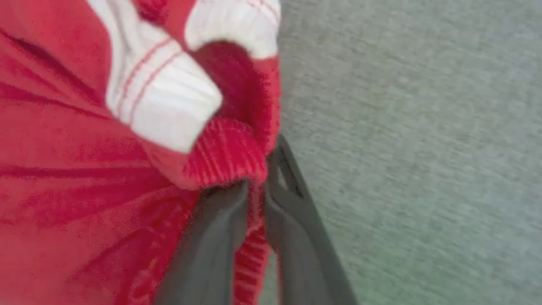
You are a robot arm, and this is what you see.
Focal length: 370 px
<question>Camera distance of the spot at pixel x=471, y=1 (mm)?</question>
<answer>96</answer>
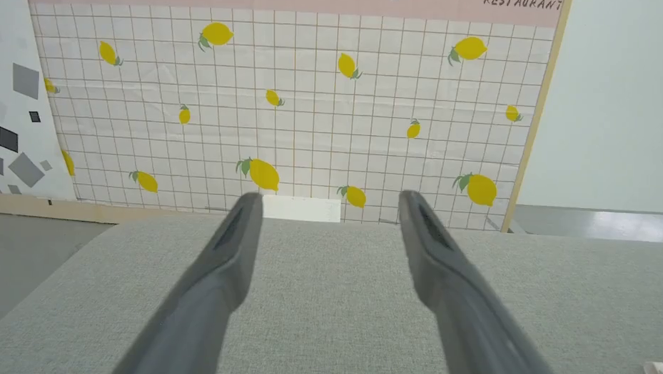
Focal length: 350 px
<question>Camera distance of the spot at pixel x=163, y=124 (mm)?</question>
<answer>902</answer>
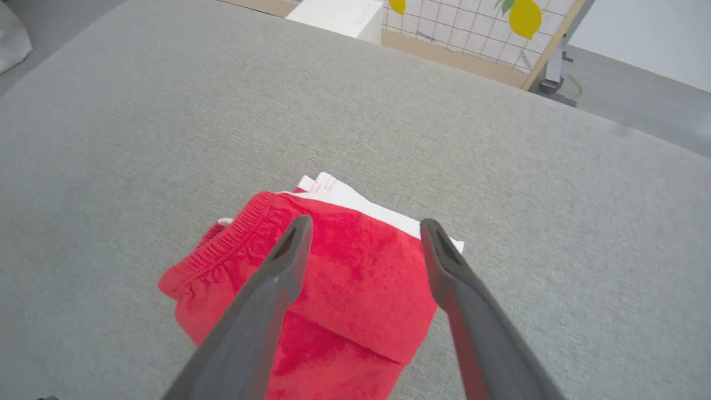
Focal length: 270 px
<question>Camera distance of the spot at pixel x=521, y=53 (mm)?</question>
<answer>713</answer>
